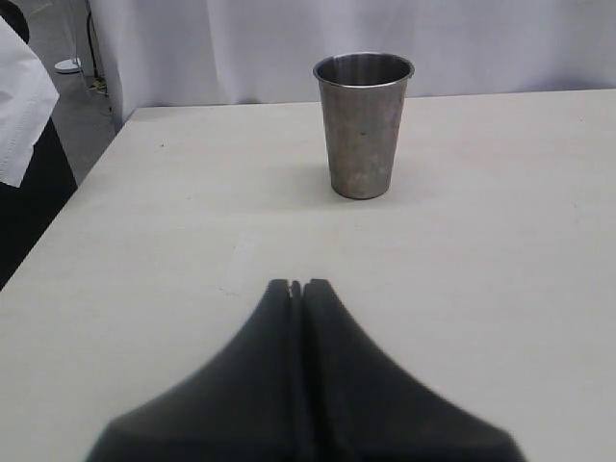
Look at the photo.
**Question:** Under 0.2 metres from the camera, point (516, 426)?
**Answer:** no

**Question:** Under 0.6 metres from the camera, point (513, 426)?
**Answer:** yes

